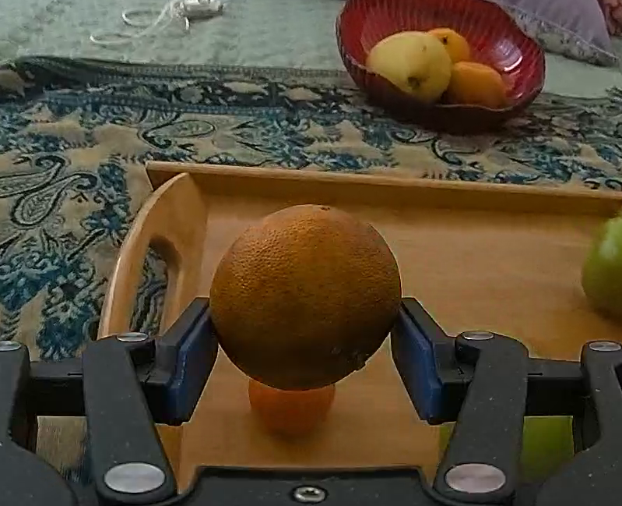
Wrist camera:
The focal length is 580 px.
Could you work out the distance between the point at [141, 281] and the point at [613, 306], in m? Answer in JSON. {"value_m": 0.254}
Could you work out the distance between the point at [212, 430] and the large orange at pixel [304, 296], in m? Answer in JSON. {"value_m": 0.130}
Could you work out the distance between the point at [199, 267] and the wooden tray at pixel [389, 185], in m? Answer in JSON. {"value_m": 0.137}
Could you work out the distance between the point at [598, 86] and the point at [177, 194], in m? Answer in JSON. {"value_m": 0.618}
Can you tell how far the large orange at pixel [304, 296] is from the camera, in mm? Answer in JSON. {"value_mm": 127}
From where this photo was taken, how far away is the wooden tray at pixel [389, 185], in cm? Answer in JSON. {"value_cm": 37.1}
